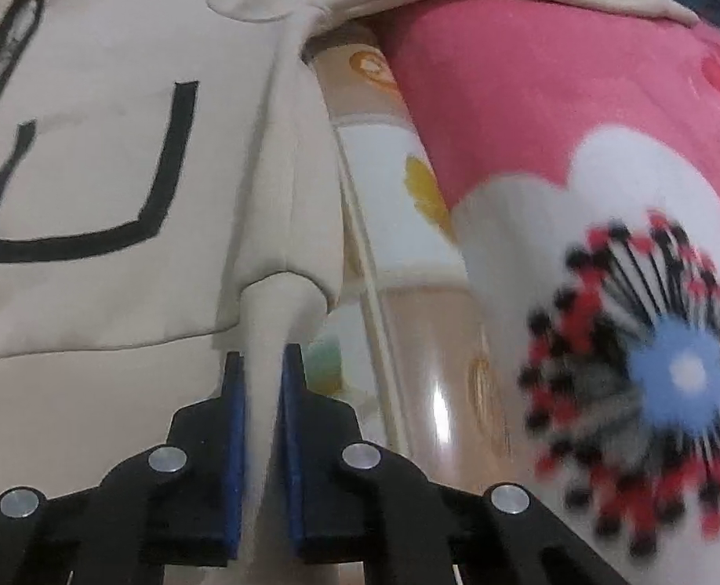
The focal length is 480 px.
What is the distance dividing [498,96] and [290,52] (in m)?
0.12

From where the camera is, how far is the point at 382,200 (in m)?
0.21

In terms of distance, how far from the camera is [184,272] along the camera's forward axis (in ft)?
0.62

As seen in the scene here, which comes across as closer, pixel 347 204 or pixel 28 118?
pixel 347 204

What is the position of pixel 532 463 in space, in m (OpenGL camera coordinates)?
(0.068, -0.065, -0.169)

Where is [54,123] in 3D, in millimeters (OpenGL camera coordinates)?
(-184, 103, -240)

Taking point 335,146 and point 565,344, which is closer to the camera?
point 565,344

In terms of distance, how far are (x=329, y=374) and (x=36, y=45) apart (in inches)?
14.45

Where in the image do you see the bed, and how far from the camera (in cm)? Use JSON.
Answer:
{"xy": [617, 168], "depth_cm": 19.5}

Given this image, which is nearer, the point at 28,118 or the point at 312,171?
the point at 312,171

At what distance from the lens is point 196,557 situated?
0.217 feet

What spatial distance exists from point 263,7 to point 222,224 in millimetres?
192

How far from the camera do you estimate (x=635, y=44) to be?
27.9 centimetres

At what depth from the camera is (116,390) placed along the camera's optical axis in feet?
0.53

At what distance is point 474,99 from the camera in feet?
0.78

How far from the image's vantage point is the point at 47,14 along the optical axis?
323 mm

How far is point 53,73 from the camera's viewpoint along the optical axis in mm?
271

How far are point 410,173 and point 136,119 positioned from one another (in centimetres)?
15.4
